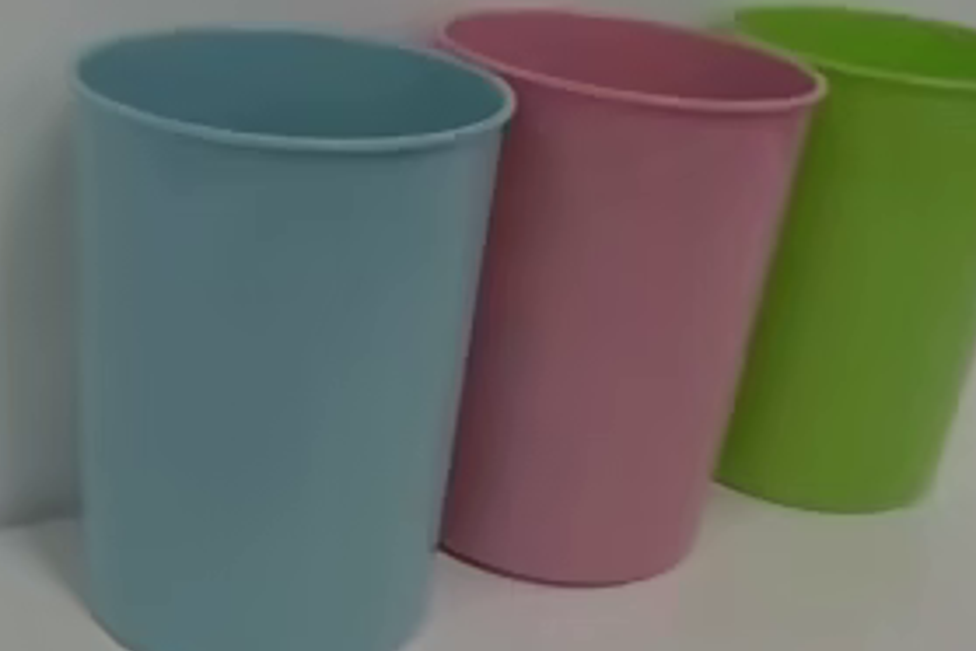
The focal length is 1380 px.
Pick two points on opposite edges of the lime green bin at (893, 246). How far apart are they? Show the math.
Actual size ≈ 25.8 cm
Edge pixels: (890, 510), (897, 16)
Size in pixels = √((897 - 890)² + (510 - 16)²) = 494 px
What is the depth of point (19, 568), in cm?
59.4
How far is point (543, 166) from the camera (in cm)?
53.4
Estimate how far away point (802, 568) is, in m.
0.64
